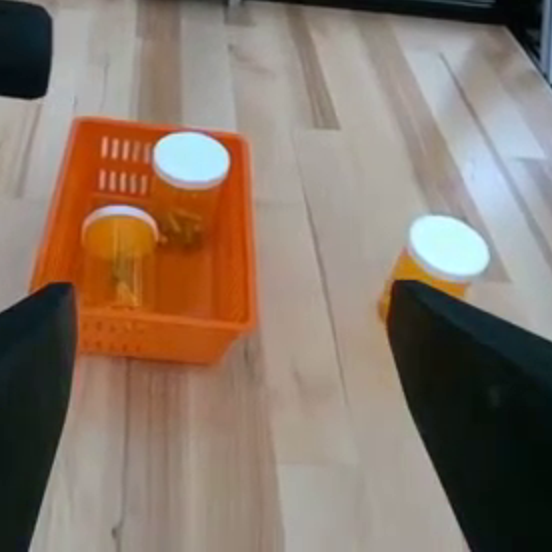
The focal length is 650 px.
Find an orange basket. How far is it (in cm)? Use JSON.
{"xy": [107, 139], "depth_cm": 42.1}
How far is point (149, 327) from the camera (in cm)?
32.3
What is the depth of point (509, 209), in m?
0.492
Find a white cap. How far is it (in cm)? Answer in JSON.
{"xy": [191, 159], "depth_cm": 38.3}
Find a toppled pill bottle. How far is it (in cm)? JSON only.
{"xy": [121, 231], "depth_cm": 37.3}
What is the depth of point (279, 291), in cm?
40.7
